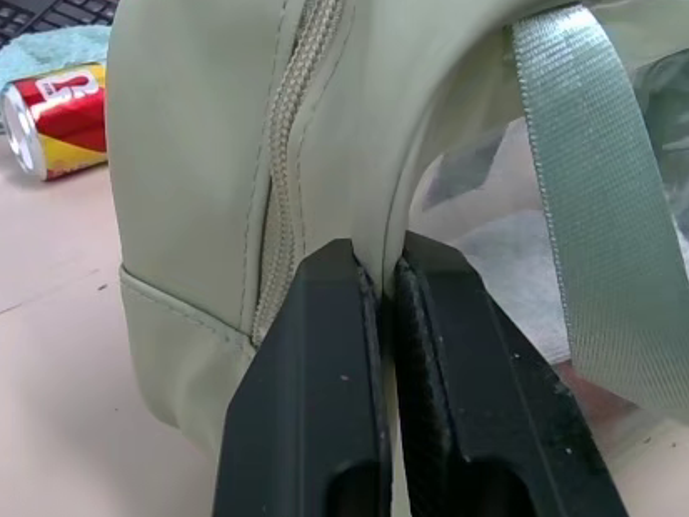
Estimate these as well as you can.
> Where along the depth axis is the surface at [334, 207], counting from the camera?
10.8 cm
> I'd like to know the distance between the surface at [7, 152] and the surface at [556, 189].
37.3 cm
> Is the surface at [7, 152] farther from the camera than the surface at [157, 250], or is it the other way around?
the surface at [7, 152]
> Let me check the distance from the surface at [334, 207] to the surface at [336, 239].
0.7 cm
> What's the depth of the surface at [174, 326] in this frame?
15.8 cm
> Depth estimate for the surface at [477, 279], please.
8.0 cm
